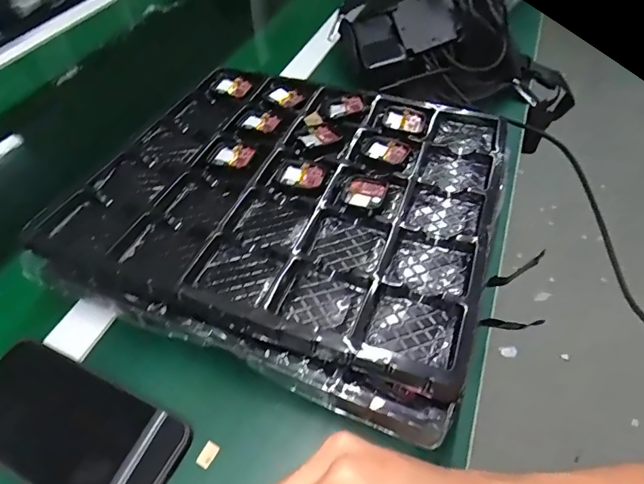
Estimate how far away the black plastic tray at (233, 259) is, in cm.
40.0
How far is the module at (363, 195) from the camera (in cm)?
39.5
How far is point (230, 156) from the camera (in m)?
0.425
